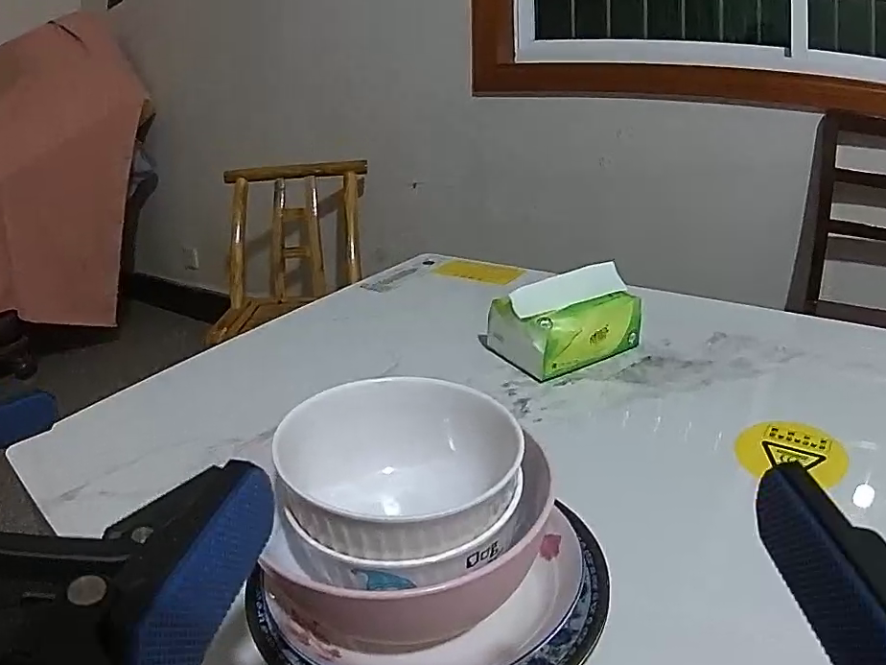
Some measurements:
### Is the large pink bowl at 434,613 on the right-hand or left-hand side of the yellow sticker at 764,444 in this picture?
left

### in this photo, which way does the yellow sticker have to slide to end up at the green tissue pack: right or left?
left

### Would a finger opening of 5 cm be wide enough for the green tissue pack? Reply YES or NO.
NO

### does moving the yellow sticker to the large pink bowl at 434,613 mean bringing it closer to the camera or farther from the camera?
closer

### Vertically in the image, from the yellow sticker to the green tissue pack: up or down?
up

